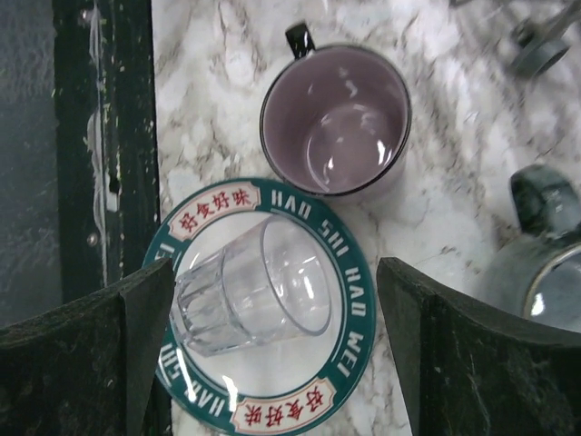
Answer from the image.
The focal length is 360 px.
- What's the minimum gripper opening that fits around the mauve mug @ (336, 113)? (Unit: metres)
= 0.088
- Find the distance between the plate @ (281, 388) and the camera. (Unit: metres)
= 0.278
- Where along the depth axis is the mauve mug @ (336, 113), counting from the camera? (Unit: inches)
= 11.1
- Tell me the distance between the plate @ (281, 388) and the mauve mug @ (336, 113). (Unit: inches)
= 8.6
